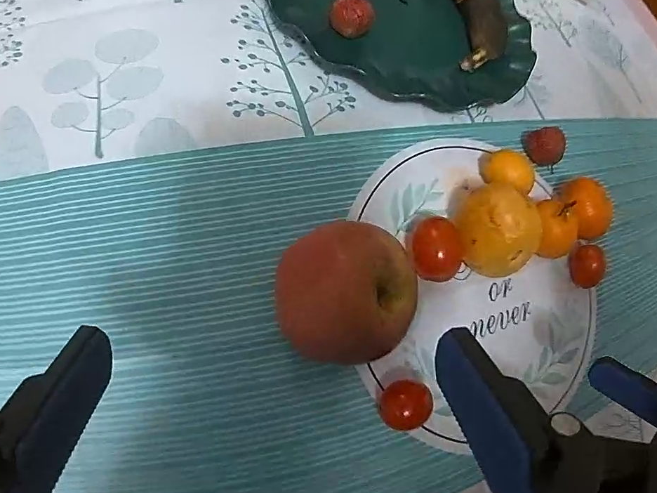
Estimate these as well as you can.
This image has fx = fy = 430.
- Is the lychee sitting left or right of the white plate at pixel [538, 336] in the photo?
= left
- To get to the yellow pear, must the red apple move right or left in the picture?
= right
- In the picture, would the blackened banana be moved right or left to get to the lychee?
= left
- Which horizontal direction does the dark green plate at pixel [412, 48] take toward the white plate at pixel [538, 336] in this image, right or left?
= right
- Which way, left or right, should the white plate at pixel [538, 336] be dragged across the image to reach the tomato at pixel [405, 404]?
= left
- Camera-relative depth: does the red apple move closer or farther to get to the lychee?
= farther
